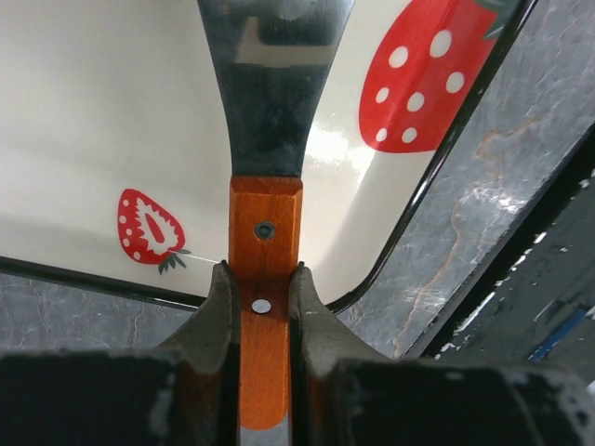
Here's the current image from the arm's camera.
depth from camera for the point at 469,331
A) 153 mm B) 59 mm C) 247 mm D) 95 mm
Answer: C
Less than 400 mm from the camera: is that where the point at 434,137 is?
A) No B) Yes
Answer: B
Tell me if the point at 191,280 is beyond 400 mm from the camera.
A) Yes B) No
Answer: B
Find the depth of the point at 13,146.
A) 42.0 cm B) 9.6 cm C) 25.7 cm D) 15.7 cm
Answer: D
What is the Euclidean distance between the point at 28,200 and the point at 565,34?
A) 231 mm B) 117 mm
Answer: A
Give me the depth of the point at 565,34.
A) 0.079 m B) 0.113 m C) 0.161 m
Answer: C
